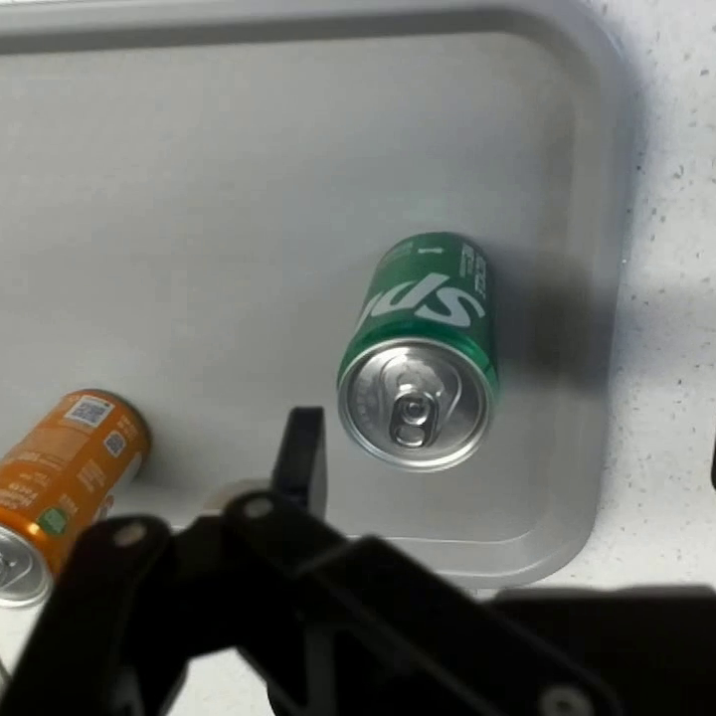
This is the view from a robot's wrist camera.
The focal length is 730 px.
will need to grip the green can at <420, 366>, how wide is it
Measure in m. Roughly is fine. approximately 0.05 m
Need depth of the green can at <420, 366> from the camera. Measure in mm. approximately 226 mm
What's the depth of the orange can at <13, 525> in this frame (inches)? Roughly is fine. approximately 12 in
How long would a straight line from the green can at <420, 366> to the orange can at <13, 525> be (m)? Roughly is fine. approximately 0.20 m
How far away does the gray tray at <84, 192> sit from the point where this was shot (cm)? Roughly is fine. approximately 34 cm
